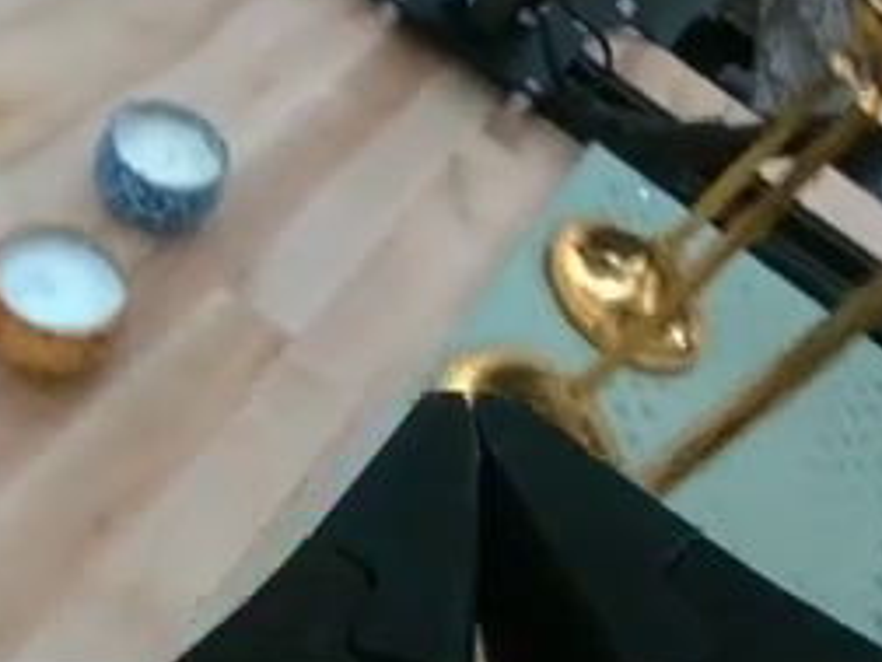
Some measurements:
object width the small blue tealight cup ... 6 centimetres
